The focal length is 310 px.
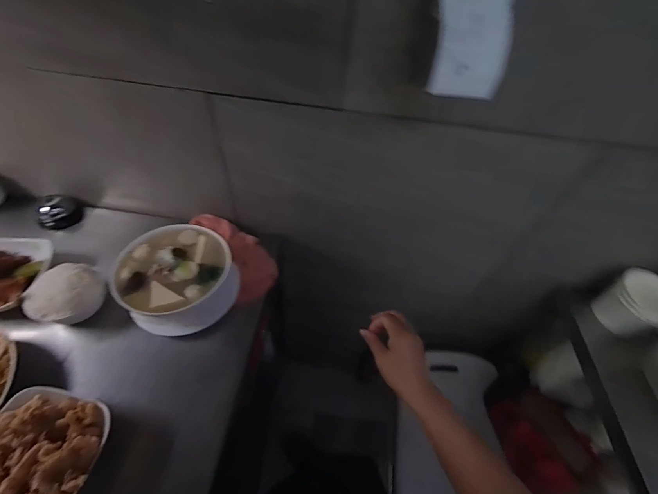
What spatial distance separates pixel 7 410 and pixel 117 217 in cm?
48.6

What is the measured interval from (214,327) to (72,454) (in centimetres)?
23.3

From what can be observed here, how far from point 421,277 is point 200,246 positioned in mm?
555

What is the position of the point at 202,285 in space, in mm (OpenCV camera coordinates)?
(-215, 65, 523)

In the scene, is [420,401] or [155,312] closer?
[420,401]

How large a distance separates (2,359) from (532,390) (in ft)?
3.996

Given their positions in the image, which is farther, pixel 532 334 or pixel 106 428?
pixel 532 334

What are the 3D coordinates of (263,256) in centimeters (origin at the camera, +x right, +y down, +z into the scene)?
(-13.9, 2.1, 65.4)

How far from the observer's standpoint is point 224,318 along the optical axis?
562 mm

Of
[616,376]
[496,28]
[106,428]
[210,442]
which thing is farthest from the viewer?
[616,376]

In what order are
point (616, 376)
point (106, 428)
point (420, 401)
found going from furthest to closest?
1. point (616, 376)
2. point (106, 428)
3. point (420, 401)

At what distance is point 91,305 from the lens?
54.5cm

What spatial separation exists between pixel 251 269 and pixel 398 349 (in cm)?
33.5

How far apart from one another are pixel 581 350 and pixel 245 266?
2.342 feet

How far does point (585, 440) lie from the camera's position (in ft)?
2.767

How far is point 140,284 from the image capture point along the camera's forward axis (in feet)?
1.687

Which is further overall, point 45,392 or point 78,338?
point 78,338

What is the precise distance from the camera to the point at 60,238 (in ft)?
2.260

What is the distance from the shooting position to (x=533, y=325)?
0.888m

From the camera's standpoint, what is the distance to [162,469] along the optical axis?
458 millimetres

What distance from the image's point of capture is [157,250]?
0.555 meters

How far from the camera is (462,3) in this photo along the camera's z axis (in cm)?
29.6

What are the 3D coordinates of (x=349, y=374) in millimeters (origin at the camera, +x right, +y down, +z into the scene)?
(87, 549, 1326)
